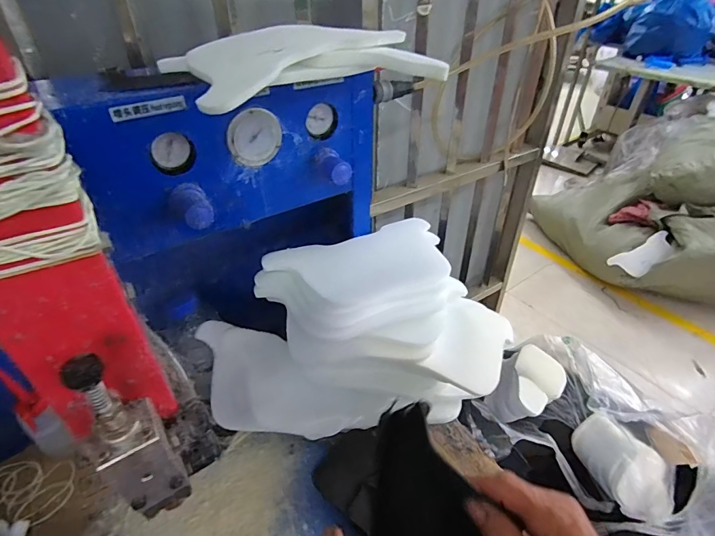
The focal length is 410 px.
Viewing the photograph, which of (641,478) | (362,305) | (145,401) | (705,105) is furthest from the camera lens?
(705,105)

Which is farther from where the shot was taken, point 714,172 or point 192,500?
point 714,172

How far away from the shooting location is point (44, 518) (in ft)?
1.62

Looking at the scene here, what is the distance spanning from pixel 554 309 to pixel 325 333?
1.50 m

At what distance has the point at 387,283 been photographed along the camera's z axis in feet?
1.72

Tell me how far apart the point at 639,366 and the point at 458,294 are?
1319 millimetres

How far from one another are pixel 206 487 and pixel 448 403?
1.087 ft

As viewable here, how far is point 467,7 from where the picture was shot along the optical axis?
657 millimetres

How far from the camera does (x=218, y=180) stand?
425 millimetres

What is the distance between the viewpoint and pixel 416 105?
2.308 feet

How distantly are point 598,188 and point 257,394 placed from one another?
204.9 cm

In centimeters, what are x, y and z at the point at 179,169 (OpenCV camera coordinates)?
(-17.3, -9.6, 40.2)

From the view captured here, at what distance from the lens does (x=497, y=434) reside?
0.73 metres

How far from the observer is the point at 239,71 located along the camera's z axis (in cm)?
36.2

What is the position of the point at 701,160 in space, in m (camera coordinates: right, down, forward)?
(1.380, -0.433, 1.656)

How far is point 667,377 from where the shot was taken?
143.6cm

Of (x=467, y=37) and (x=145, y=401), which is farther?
(x=467, y=37)

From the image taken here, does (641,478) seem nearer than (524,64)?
Yes

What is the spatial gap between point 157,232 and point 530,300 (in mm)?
1613

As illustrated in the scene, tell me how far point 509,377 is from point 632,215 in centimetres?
139.0

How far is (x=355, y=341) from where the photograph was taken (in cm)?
47.2

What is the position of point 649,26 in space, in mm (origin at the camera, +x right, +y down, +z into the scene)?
(1490, -1231, 2104)

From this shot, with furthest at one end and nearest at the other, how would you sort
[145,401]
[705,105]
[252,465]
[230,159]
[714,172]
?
[705,105] > [714,172] > [252,465] > [230,159] > [145,401]
